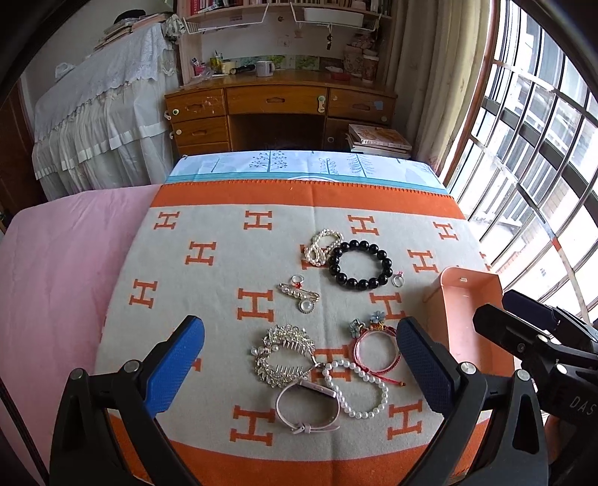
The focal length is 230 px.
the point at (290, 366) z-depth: 23.8 centimetres.
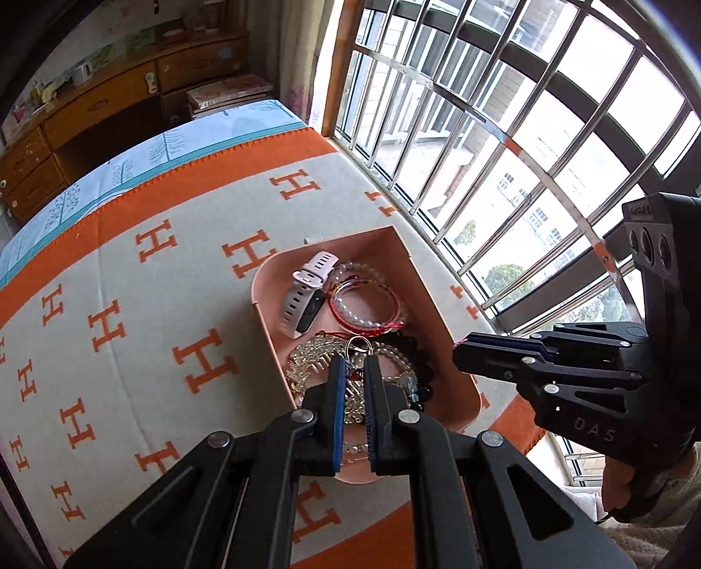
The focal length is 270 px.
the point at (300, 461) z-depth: 6.6 centimetres.
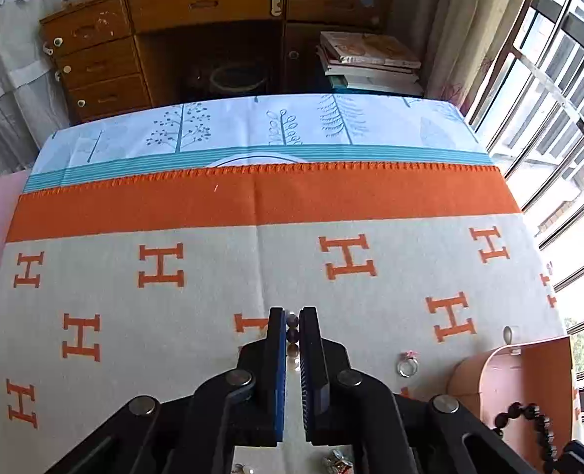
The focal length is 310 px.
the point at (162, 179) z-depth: 31.8 centimetres.
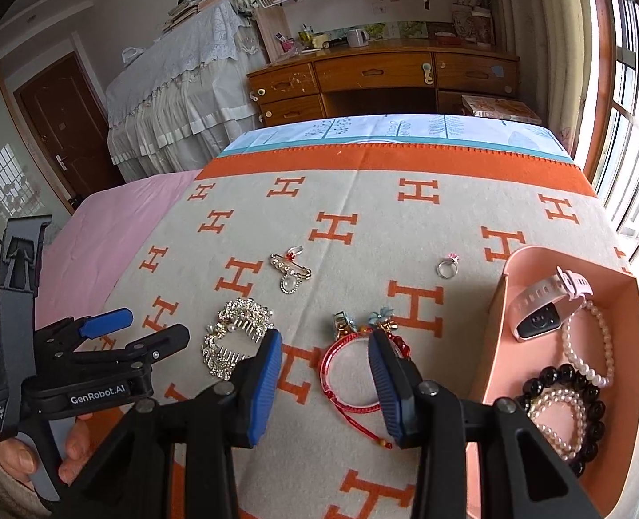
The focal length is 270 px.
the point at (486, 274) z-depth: 19.9 centimetres.
